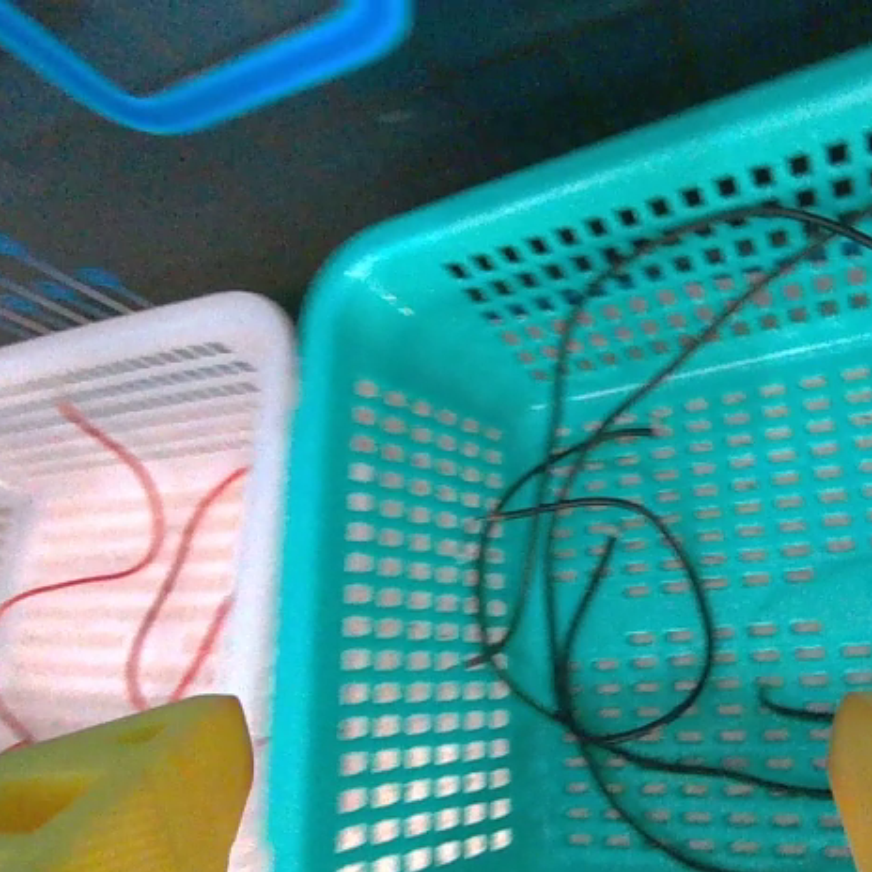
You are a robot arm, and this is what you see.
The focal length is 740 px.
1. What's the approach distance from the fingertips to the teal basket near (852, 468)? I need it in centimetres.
16.7 cm
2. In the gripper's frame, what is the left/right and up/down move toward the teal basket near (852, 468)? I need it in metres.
right: 0.115 m, down: 0.048 m
